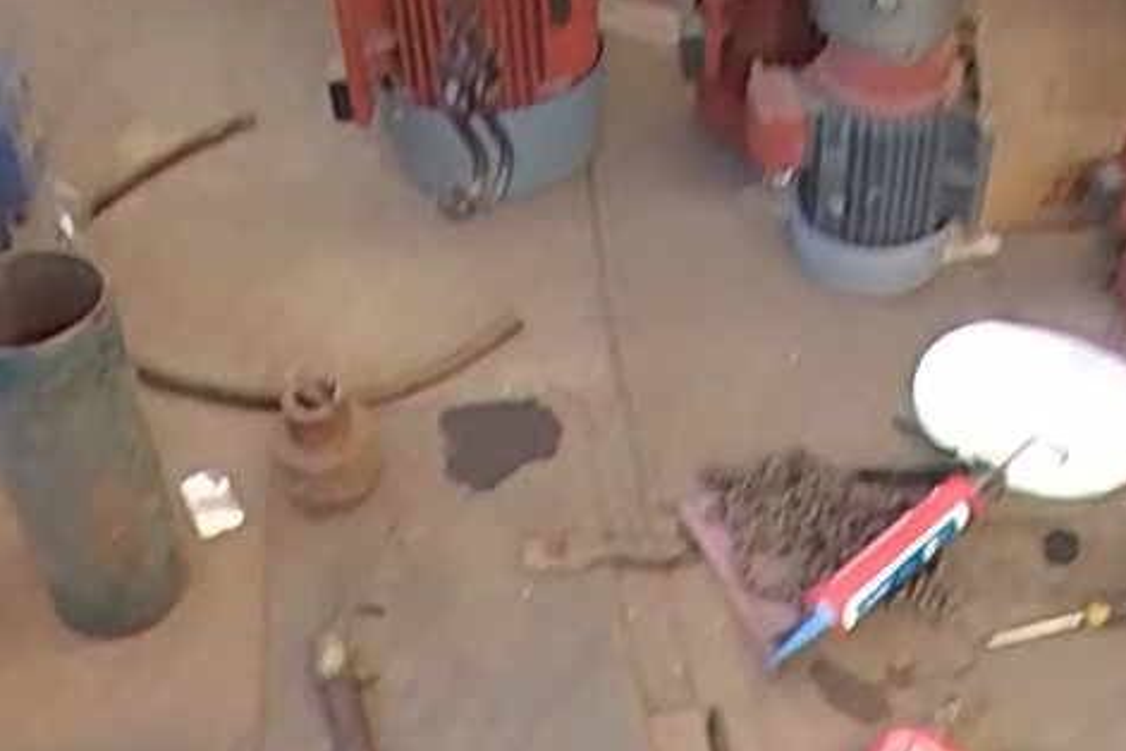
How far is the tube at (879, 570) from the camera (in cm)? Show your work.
Endpoints: (768, 660), (990, 477)
Physical span ≈ 30.4 cm
Span in pixels = sqrt((990 - 768)^2 + (660 - 477)^2) = 288 px
Focal length ≈ 1410 px
Depth = focal length * physical span / span in pixels = 1410 * 30.4 / 288 = 148.8 cm
